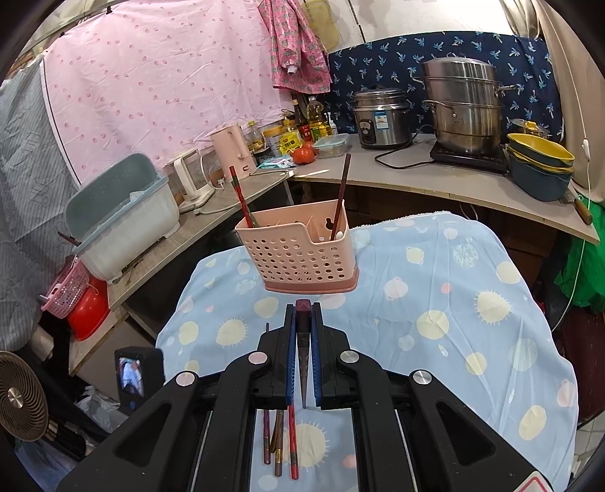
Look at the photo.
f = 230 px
Locate a rice cooker with one point.

x=382, y=117

what is distance of the blue spotted cloth located at x=473, y=341 to the camera
Answer in mm.

248 millimeters

What is the depth value of the dark maroon chopstick located at x=303, y=333 (mm)?

117 millimeters

Okay, how far behind the spot at pixel x=224, y=229 does the spot at pixel x=332, y=108 sit (mm)?

325 millimeters

